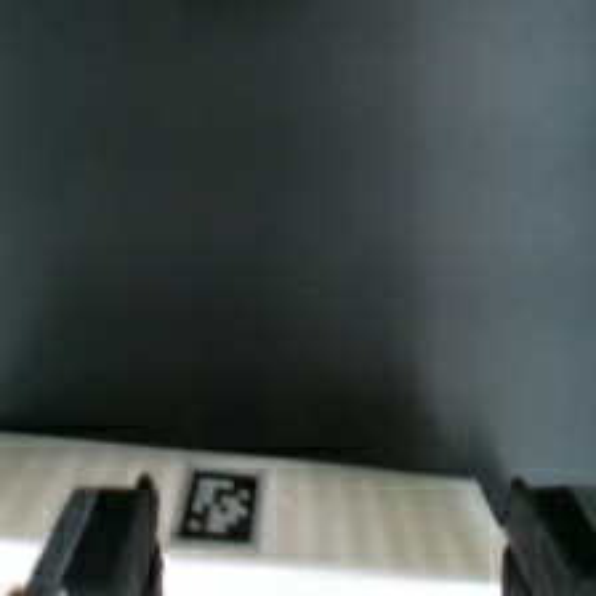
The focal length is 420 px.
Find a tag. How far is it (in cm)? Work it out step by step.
Position in the image: (227, 501)
Opposite edges: (187, 502), (253, 510)
Size in the image = √((253 − 187)² + (510 − 502)²) = 66 px
Real size ≈ 1.9 cm
Depth = focal length × real size / size in the image = 420 × 1.9 / 66 = 12.1 cm
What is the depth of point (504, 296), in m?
0.13
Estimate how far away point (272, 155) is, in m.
0.12
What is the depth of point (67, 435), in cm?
13.5
